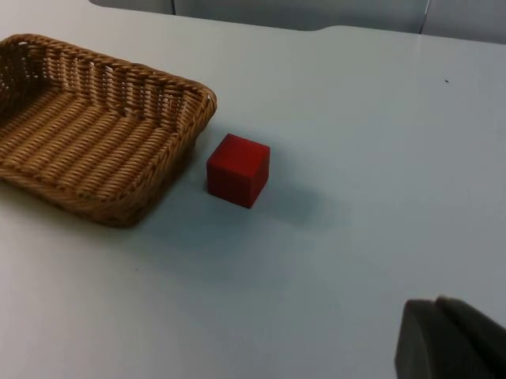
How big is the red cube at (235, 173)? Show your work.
Real size ~ 6.8 cm
Opposite edges: (227, 200), (247, 139)
Size in pixels = sqrt((247 - 227)**2 + (200 - 139)**2) = 64 px
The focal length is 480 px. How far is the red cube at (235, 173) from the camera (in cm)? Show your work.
Distance from the camera = focal length * real size / size in pixels = 480 * 6.8 / 64 = 51.0 cm
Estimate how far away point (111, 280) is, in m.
0.447
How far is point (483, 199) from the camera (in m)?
0.519
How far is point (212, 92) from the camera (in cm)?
52.1
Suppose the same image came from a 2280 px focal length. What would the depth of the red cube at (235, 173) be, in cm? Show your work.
Distance from the camera = focal length * real size / size in pixels = 2280 * 6.8 / 64 = 242.2 cm
